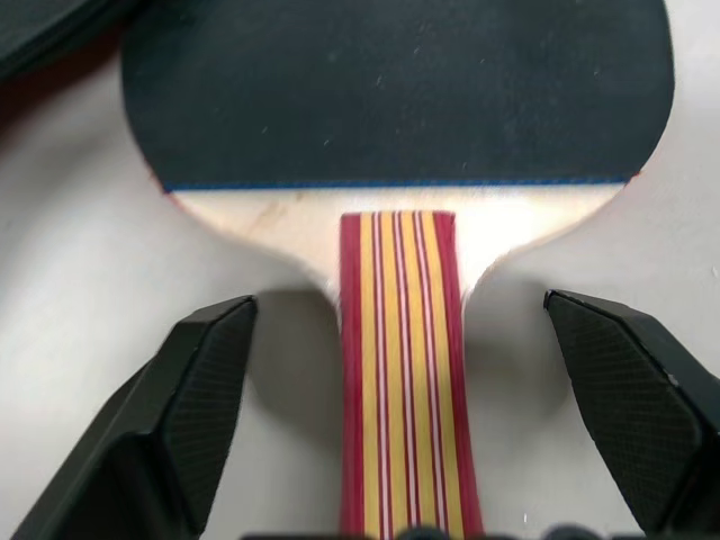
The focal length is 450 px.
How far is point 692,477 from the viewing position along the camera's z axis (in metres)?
0.062

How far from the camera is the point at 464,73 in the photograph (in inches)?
4.69

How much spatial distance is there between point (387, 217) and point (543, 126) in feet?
0.174

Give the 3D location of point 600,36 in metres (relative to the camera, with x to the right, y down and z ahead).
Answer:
(0.069, -0.065, 0.122)

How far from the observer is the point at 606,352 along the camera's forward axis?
8.0 cm

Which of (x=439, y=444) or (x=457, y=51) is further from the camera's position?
(x=457, y=51)

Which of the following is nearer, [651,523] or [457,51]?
[651,523]

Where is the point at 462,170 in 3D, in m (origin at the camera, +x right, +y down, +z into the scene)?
(0.028, -0.025, 0.112)

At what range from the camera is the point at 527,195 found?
0.365ft

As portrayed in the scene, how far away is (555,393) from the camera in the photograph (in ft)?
0.334

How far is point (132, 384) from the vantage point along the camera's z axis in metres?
0.068

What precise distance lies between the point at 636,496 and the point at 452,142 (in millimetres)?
85

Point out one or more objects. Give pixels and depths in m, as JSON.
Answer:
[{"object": "striped handle", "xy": [401, 361], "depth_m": 0.086}]

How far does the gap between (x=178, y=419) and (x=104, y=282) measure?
6.4 centimetres

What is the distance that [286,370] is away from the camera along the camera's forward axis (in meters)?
0.105

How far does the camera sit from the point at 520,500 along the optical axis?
9.5 centimetres

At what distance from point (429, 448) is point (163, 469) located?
45mm

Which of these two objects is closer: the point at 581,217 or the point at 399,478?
the point at 399,478
